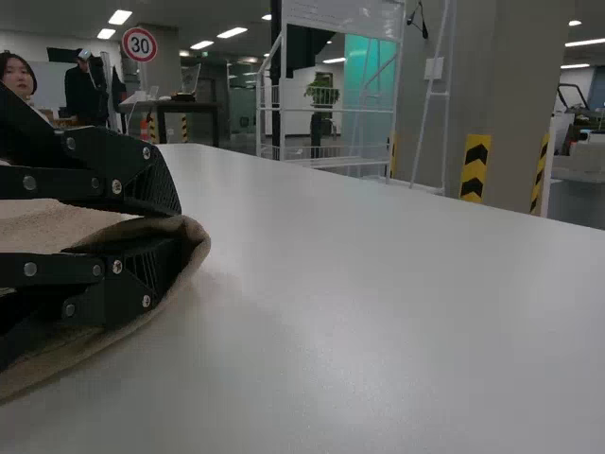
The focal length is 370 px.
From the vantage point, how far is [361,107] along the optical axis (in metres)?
2.543

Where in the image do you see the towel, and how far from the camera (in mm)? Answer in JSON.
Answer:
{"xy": [196, 239], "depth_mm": 210}

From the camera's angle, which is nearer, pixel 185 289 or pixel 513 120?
pixel 185 289

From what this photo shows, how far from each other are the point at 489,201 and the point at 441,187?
0.315 metres

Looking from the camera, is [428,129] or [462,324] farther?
[428,129]

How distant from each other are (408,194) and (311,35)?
207.7cm

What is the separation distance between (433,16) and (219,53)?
638.1 cm

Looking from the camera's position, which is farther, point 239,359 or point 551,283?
point 551,283

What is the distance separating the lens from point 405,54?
235.7 cm

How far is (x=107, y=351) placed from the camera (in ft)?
0.518

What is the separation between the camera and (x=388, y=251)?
27.5 cm

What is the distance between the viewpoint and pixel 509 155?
225.6 cm

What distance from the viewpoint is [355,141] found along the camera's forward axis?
2.827 m

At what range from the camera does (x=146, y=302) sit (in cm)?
16.7

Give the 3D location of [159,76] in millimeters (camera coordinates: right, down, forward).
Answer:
(-2900, -2934, 7284)

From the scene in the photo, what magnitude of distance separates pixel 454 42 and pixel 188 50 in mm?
6584

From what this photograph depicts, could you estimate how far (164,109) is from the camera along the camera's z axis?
2072 mm

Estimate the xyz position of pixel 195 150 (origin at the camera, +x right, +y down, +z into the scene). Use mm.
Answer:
(-281, -187, 940)
